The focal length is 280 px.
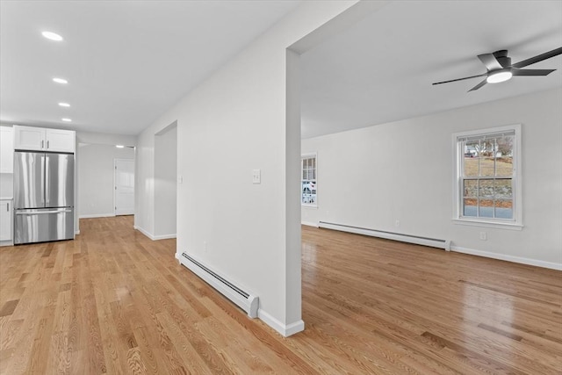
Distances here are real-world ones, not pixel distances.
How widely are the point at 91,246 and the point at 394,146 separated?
654 centimetres

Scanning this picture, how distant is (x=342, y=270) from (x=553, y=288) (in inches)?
95.3

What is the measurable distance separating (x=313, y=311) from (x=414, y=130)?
4.54 m

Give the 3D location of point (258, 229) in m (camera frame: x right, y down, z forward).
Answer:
(-0.20, 0.38, 2.51)

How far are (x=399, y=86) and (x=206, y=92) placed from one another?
2.66 m

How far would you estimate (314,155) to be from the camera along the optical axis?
26.2ft

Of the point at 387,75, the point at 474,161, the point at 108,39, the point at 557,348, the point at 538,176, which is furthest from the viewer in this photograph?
the point at 474,161

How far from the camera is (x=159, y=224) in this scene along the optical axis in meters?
5.97

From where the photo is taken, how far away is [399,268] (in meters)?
4.00

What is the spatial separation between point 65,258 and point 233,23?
4548 millimetres

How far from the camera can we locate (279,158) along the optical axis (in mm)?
2252

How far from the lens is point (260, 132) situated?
2.49 m

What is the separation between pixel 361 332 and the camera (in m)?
2.24

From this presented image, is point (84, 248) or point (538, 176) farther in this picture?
point (84, 248)

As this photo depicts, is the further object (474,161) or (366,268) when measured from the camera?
(474,161)

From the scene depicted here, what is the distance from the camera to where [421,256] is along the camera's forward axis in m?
4.64

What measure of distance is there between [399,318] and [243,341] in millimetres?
1404

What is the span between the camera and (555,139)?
3.98m

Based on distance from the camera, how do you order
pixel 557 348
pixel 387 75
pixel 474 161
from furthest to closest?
1. pixel 474 161
2. pixel 387 75
3. pixel 557 348

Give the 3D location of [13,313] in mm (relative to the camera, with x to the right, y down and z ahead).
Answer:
(-2459, 1155, 2529)

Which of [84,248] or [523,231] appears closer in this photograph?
[523,231]

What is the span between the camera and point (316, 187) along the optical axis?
313 inches

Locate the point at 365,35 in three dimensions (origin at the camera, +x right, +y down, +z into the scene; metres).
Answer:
(0.79, -1.42, 2.56)
